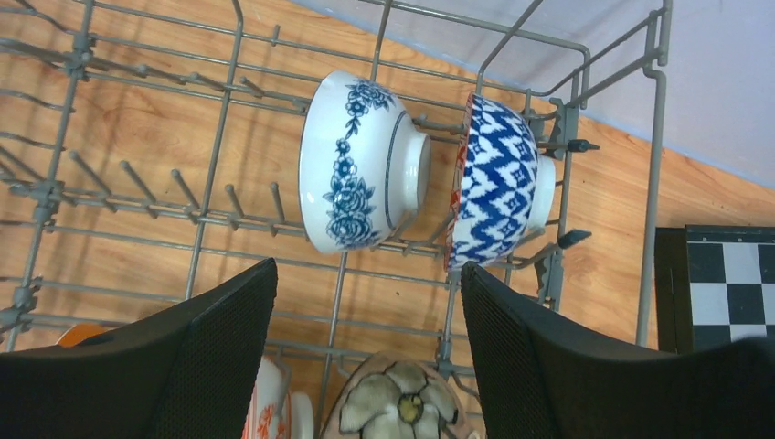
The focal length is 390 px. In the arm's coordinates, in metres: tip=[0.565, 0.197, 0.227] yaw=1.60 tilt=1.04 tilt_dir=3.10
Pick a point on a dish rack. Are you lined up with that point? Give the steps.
Dish rack: at (81, 64)
Spot straight below the gripper: (350, 277)
Gap right in the image: about -0.201 m
Gap up in the image: about 0.152 m
Image right, in the arm's axes = (cos(yaw), sin(yaw)) = (cos(1.60), sin(1.60)) = (-0.029, 1.000)
Image up, in the arm's axes = (-sin(yaw), cos(yaw)) = (-1.000, -0.029)
Move = gap right * image right + gap up * image up = -0.201 * (-0.029, 1.000) + 0.152 * (-1.000, -0.029) = (-0.146, -0.205) m
New position = tip + move = (0.565, 0.197) + (-0.146, -0.205) = (0.419, -0.008) m
Distance to move = sqrt((-0.146)^2 + (-0.205)^2) = 0.252 m
Lined up (within 0.02 m)? 0.252 >= 0.02, so no
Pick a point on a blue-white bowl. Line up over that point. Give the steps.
Blue-white bowl: at (504, 176)
Spot straight below the gripper: (350, 277)
Gap right in the image: about 0.074 m
Gap up in the image: about 0.050 m
Image right, in the arm's axes = (cos(yaw), sin(yaw)) = (cos(1.60), sin(1.60)) = (-0.029, 1.000)
Image up, in the arm's axes = (-sin(yaw), cos(yaw)) = (-1.000, -0.029)
Move = gap right * image right + gap up * image up = 0.074 * (-0.029, 1.000) + 0.050 * (-1.000, -0.029) = (-0.052, 0.073) m
New position = tip + move = (0.565, 0.197) + (-0.052, 0.073) = (0.513, 0.270) m
Distance to move = sqrt((-0.052)^2 + 0.073^2) = 0.090 m
Lined up to begin with (within 0.02 m)? 0.090 >= 0.02, so no
